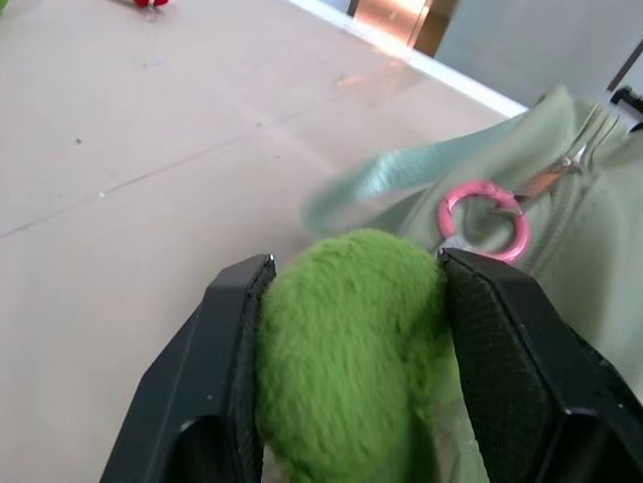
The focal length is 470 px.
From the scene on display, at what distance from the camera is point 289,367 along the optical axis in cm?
7.3

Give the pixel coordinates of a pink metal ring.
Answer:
(483,221)

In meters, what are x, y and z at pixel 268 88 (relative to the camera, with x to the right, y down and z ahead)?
(-0.055, -0.162, 0.496)

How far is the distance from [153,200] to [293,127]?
0.181m

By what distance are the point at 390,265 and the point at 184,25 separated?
1.851 feet

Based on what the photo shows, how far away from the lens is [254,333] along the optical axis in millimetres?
75

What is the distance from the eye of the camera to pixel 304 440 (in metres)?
0.071

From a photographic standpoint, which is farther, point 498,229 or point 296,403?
point 498,229

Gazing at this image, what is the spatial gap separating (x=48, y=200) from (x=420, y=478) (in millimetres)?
275

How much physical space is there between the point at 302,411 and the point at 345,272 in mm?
26

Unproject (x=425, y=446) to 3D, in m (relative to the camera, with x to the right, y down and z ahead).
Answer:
(0.019, 0.037, 0.086)

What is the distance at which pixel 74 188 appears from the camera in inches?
11.52

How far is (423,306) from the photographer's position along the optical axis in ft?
0.294

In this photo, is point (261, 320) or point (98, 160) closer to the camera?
point (261, 320)

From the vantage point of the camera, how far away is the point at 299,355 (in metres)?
0.073

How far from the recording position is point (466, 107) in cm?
65.5

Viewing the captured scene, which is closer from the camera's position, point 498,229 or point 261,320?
point 261,320

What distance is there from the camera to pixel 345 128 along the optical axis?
48.0 centimetres
